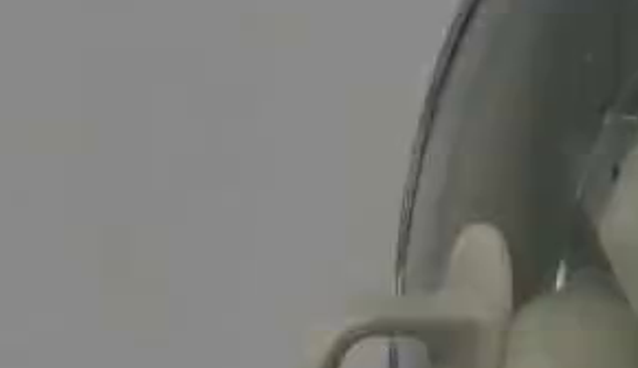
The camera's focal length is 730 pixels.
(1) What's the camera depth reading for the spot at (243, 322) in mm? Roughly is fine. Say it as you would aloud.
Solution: four hundred eighty-one millimetres
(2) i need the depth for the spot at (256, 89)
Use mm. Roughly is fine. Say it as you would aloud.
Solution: four hundred sixty-six millimetres
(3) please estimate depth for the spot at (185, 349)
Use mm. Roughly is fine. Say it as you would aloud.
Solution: four hundred seventy-six millimetres
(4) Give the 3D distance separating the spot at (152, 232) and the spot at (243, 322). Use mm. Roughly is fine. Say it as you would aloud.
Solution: eighty-six millimetres
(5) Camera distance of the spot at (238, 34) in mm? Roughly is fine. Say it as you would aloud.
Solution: four hundred sixty-one millimetres
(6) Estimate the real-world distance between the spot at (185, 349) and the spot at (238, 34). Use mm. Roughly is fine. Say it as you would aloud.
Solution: two hundred eight millimetres
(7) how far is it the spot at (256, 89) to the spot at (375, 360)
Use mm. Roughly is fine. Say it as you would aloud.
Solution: two hundred three millimetres
